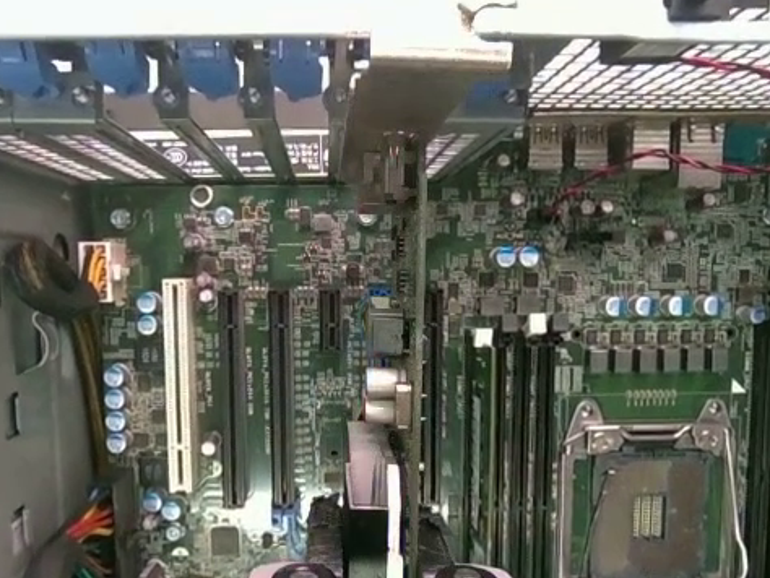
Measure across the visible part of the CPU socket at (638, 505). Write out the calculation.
Actual size ≈ 7.9 cm
Opposite edges: (558, 505), (736, 505)
Size in pixels = 736 - 558 = 178 px
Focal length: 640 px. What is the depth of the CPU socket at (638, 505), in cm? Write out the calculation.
Distance = focal length * actual size / size in pixels = 640 * 7.9 / 178 = 28.4 cm
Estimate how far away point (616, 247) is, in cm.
26.5
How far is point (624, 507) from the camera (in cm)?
27.3
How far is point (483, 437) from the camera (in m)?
0.27
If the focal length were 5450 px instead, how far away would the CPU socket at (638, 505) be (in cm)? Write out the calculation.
Distance = focal length * actual size / size in pixels = 5450 * 7.9 / 178 = 241.9 cm
